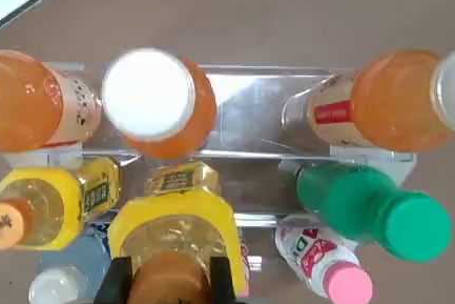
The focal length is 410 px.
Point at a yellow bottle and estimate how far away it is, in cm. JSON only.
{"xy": [41, 210], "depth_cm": 26.8}
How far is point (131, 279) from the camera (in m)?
0.143
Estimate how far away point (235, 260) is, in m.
0.180
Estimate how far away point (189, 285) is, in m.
0.131
